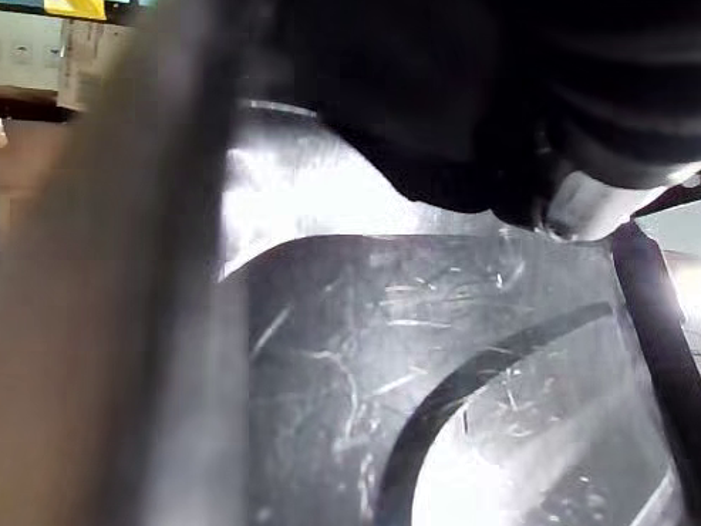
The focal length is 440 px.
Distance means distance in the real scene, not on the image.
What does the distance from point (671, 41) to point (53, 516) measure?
18.4 cm

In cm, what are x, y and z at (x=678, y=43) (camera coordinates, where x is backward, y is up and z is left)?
(-10.9, 5.4, -8.1)

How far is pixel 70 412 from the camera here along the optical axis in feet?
0.360

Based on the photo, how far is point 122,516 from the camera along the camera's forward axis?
0.339 feet

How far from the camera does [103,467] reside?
0.105 m

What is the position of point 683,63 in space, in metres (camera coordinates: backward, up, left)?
(-0.112, 0.050, -0.084)

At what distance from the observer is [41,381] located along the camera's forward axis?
0.114 m

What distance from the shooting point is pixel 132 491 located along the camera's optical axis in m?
0.106

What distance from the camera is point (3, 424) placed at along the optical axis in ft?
0.370

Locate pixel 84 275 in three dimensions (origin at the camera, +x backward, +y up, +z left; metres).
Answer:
(-0.120, -0.003, 0.071)

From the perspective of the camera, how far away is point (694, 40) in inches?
4.26

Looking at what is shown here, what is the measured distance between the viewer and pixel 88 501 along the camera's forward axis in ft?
0.335

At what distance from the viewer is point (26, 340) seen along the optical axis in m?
0.118
